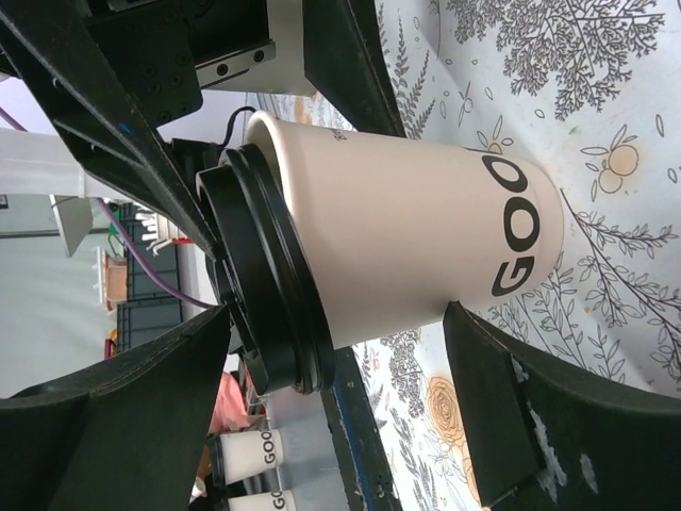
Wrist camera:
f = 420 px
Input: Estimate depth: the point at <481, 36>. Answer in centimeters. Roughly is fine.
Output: 19
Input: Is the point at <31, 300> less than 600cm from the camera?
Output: Yes.
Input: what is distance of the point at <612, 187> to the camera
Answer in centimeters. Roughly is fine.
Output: 14
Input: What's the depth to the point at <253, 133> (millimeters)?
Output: 140
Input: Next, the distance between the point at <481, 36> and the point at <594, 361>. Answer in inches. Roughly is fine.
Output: 6
